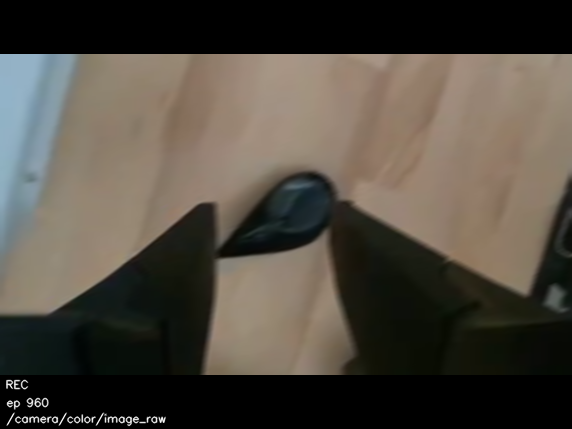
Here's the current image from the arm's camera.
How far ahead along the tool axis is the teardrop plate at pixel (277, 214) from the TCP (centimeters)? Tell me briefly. 17.2 centimetres from the fingertips.
